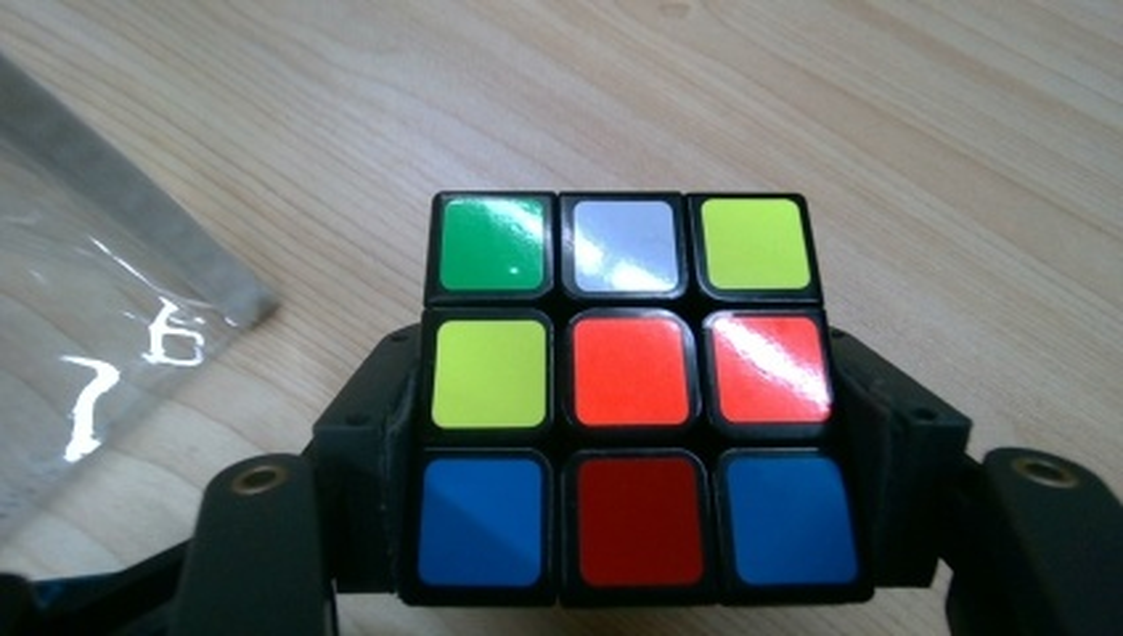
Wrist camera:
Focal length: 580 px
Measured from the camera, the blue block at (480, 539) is 7 centimeters away.
